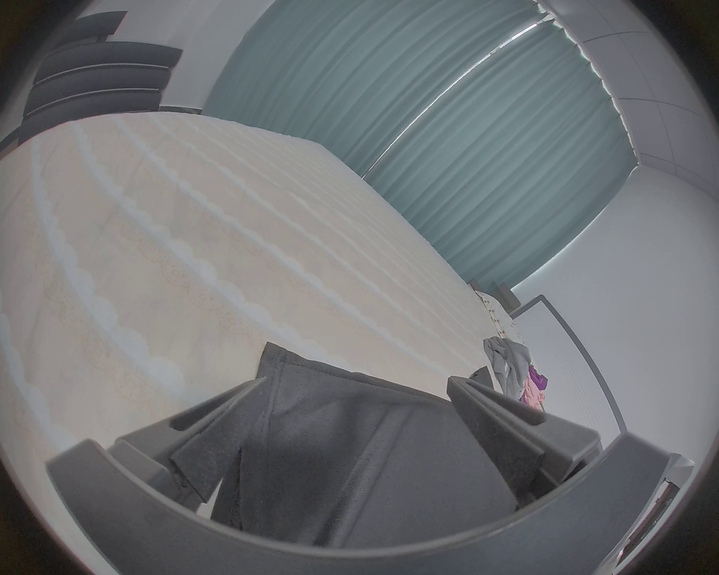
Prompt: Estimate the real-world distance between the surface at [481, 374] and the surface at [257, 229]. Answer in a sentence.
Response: distance from the surface at [481, 374] to the surface at [257, 229] is roughly 525 millimeters

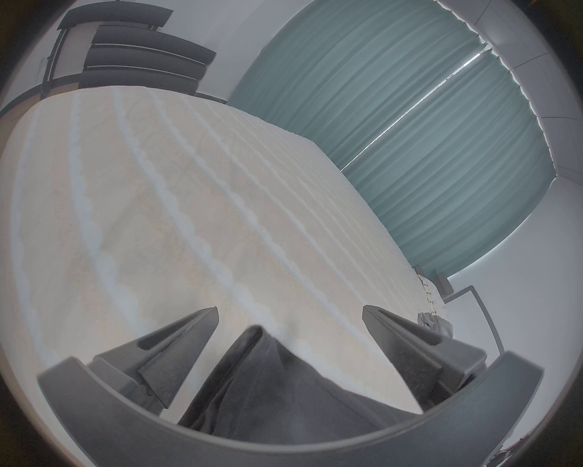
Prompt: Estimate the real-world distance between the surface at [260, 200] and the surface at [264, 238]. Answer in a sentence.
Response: distance from the surface at [260, 200] to the surface at [264, 238] is roughly 70 millimeters

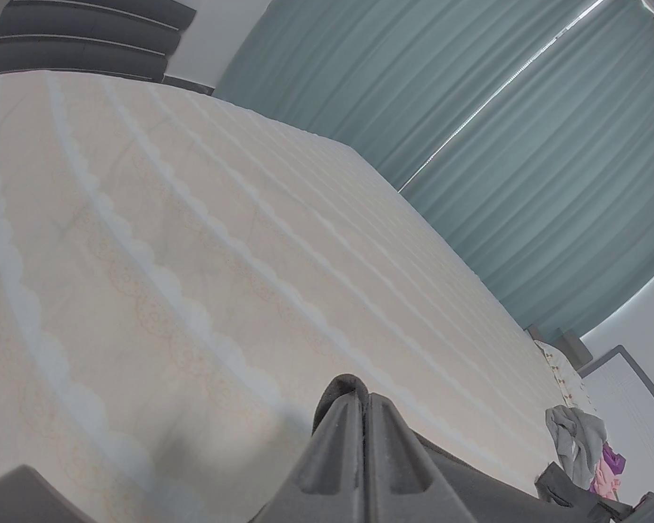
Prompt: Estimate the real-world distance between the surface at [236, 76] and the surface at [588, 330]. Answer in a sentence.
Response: distance from the surface at [236, 76] to the surface at [588, 330] is roughly 3432 millimeters

